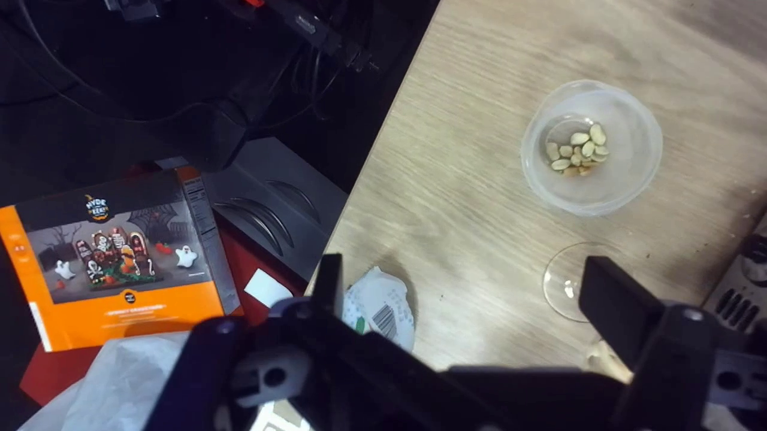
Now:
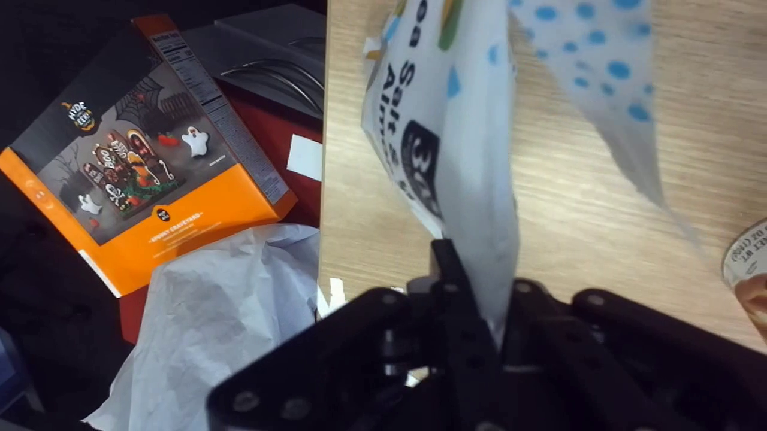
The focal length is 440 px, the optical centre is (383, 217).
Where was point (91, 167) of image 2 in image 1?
[83, 244]
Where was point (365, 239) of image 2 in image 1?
hidden
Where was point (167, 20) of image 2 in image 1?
[197, 170]
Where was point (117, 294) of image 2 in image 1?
[48, 349]
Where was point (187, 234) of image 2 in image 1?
[144, 318]
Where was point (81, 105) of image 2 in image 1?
[102, 202]
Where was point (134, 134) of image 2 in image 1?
[136, 235]
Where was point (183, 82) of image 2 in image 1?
[194, 216]
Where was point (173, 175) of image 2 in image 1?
[154, 272]
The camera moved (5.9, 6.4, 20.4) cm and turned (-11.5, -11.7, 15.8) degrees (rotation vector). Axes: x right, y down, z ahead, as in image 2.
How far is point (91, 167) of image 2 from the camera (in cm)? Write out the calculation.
In image 1: (83, 244)
Lens distortion: small
Corrected for the turn = (83, 244) rotated by (11.5, 11.7, -15.8) degrees = (206, 219)
Disparity in x = 206 - 91 = 115 px
Pixels from centre = 206 - 383 = -177 px
Depth = (focal length · move right - pixels from centre · move ahead) / disparity = (440 · 5.9 - (-177) · 20.4) / 115 = (2596 - (-3610.8)) / 115 = 6206.8 / 115 = 54.0 cm
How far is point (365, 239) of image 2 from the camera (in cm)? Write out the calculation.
In image 1: hidden, so can't triangulate
Depth by eye ≈ 31.0 cm
